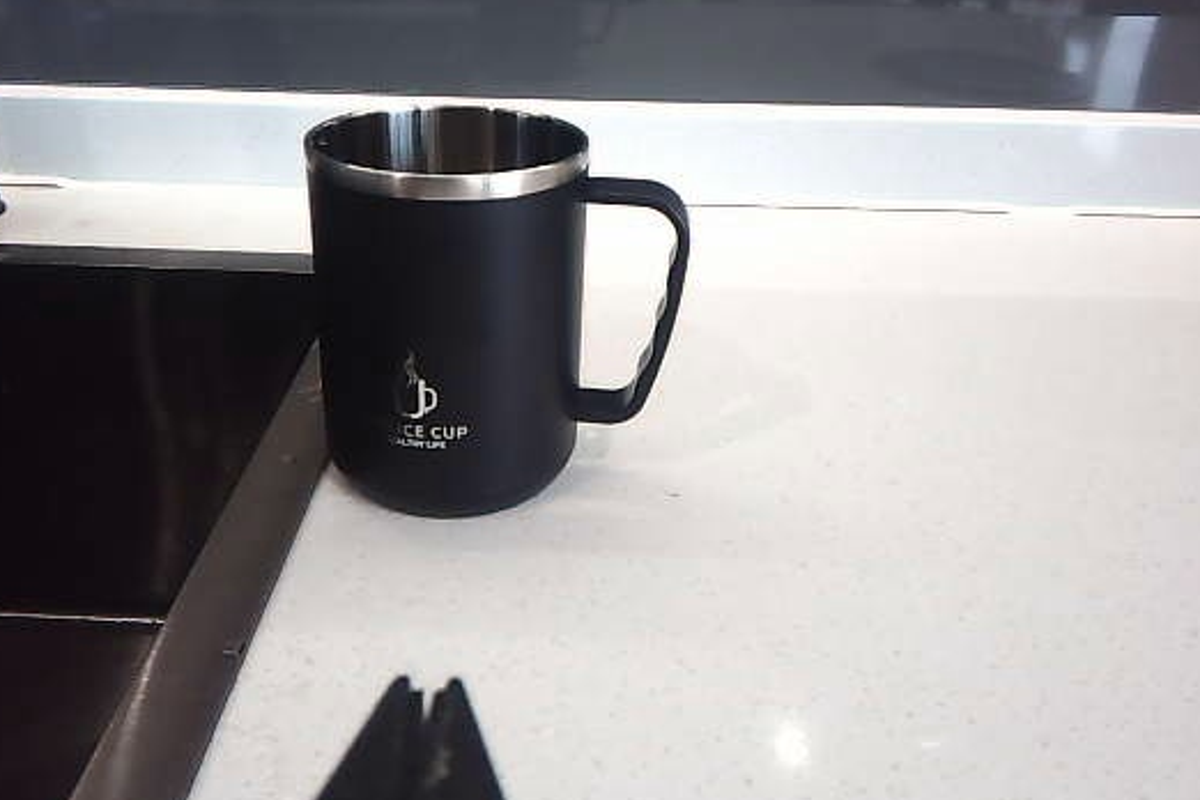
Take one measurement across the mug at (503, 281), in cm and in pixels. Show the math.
Actual size ≈ 12.5 cm
Edge pixels: (491, 110), (519, 499)
Apparent size = √((519 - 491)² + (499 - 110)²) = 390 px
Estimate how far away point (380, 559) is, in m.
0.300
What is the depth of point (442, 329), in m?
0.291
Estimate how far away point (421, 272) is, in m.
0.284
